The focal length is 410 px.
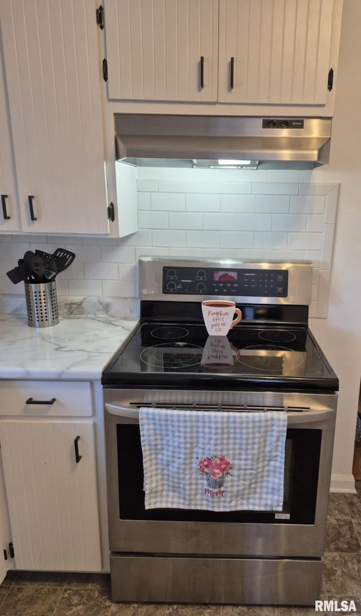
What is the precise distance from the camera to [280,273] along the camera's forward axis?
1796 millimetres

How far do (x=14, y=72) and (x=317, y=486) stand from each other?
5.78 feet

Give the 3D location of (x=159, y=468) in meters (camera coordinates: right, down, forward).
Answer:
(-0.07, 0.52, 1.32)

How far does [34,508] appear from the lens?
1.48 m

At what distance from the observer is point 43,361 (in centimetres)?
141

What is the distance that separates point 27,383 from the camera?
1391 mm

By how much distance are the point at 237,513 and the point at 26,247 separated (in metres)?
1.44

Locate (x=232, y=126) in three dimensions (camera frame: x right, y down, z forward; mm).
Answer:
(182, -640, 1443)

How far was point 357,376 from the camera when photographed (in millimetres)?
1973

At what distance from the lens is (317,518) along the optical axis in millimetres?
1389

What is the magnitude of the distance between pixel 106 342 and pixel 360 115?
1401 millimetres

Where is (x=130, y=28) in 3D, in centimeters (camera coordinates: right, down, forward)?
(-17, -95, 139)

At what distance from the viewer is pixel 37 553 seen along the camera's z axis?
1.52m

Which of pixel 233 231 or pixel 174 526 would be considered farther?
pixel 233 231

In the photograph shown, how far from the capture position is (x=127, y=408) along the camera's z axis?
132 centimetres

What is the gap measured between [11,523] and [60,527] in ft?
0.60

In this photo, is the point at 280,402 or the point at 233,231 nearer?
the point at 280,402

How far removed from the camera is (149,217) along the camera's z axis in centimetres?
186

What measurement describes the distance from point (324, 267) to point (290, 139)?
2.14 feet

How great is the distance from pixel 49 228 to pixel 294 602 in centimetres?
167

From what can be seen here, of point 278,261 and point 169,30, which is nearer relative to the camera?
point 169,30
